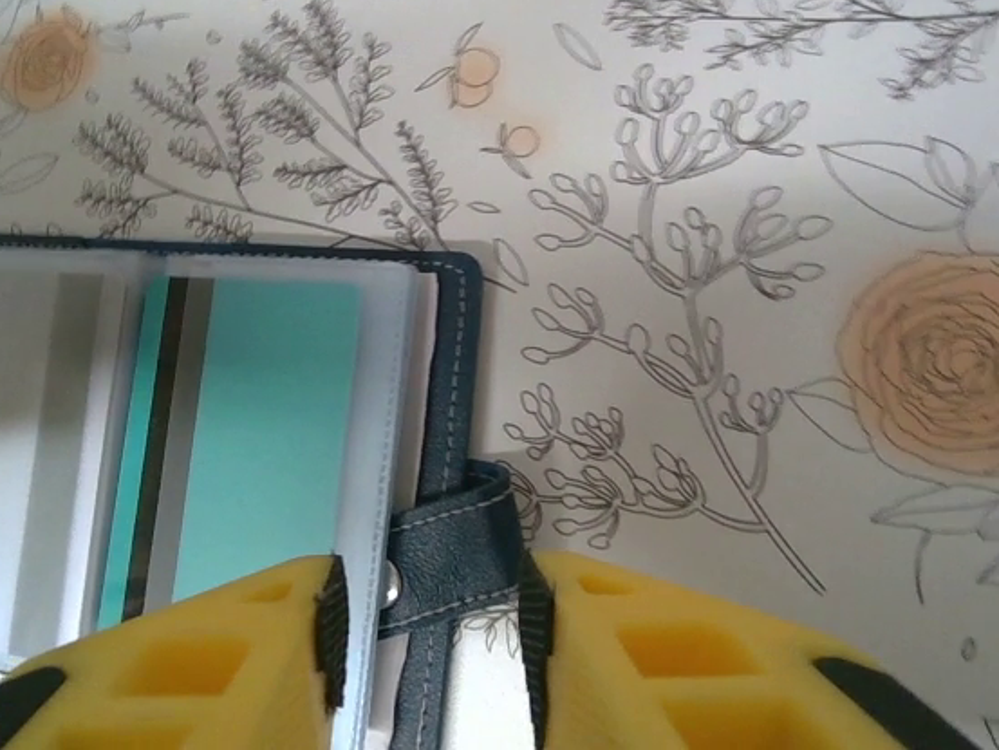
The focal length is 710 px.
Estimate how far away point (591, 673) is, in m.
0.060
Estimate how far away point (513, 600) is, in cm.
13.6
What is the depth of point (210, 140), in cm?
17.1
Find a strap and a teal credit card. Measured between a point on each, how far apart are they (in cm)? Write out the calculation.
Strap: pixel (454, 546), depth: about 13.1 cm
Teal credit card: pixel (246, 362), depth: about 14.7 cm
Gap across the image: about 5.4 cm
Depth gap = 14.7 - 13.1 = 1.6 cm
Distance = sqrt(gap across the image^2 + depth gap^2) = sqrt(5.4^2 + 1.6^2) = 5.6 cm
